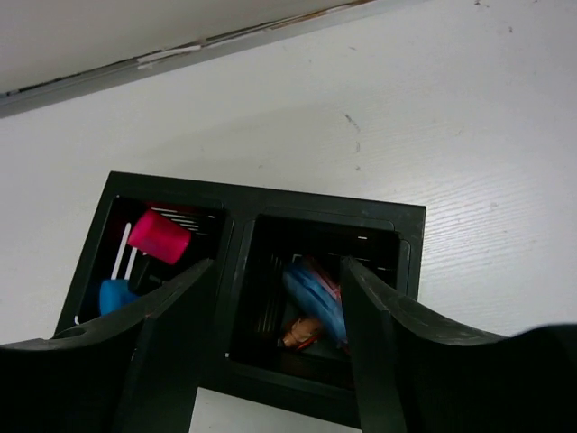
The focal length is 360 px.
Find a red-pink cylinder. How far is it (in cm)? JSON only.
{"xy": [155, 234], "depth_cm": 22.0}
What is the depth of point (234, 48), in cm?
40.3
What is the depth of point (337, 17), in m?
0.390
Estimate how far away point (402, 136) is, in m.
0.326
